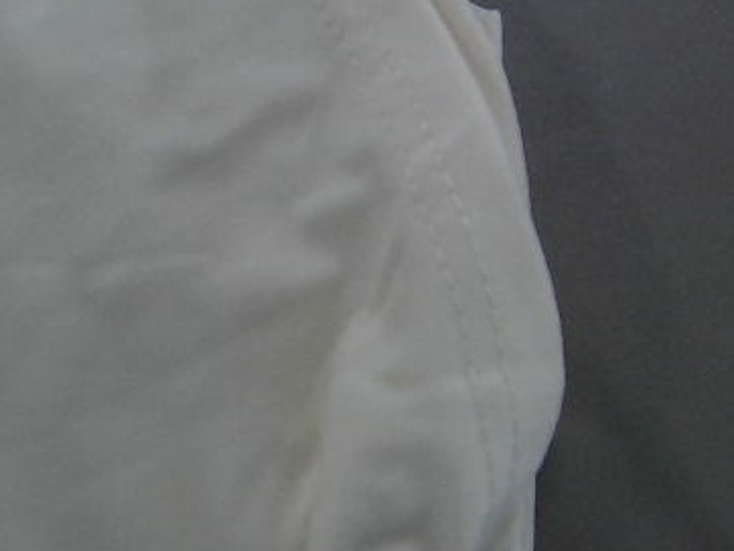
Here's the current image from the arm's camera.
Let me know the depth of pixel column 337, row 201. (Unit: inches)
6.6 inches
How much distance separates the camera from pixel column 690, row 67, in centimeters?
18.0 centimeters
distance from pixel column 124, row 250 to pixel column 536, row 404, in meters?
0.075 meters
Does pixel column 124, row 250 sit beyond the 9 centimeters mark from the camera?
Yep
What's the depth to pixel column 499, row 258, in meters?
0.159 meters
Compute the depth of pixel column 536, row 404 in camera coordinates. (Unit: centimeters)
15.3 centimeters
